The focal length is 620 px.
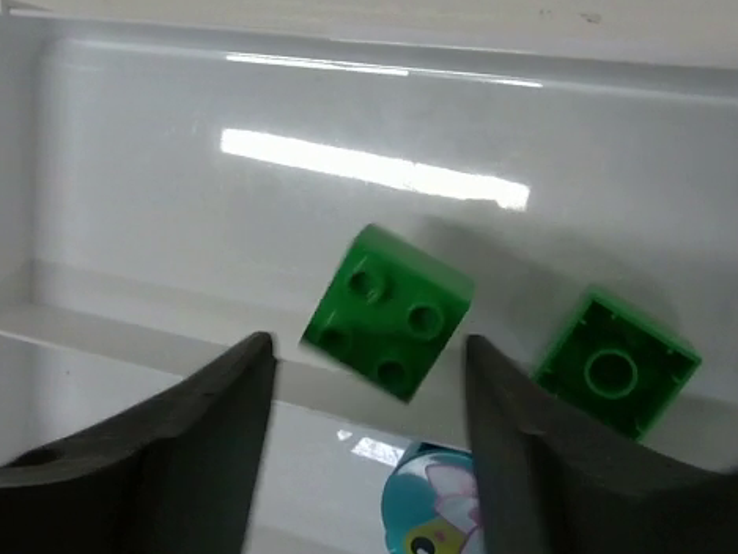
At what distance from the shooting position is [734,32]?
15.9 centimetres

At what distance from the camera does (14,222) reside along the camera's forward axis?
0.231 m

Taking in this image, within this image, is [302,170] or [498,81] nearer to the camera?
[498,81]

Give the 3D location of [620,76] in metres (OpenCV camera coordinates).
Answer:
(0.069, -0.055, 0.164)

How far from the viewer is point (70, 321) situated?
235 millimetres

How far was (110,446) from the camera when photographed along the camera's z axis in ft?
0.267

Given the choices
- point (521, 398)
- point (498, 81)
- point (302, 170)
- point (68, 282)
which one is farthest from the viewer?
point (68, 282)

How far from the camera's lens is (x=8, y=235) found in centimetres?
23.0

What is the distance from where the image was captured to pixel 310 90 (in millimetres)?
195

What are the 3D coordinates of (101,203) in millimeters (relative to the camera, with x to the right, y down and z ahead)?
(-97, -27, 226)

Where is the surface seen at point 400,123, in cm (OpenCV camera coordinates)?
(1.0, -4.7, 18.7)

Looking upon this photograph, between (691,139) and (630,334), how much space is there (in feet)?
0.186

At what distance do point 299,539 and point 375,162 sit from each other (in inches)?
5.33

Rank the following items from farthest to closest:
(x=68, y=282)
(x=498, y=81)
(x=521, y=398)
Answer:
(x=68, y=282), (x=498, y=81), (x=521, y=398)

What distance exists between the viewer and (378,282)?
15.0 centimetres

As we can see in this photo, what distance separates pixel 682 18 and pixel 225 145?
142 millimetres

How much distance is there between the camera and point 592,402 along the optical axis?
162mm

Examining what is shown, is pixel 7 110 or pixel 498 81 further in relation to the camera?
pixel 7 110

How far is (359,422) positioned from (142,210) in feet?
0.354

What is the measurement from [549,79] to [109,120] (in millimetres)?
151

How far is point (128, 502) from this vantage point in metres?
0.068

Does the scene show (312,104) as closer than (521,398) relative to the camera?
No

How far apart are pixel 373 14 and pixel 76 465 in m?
0.158
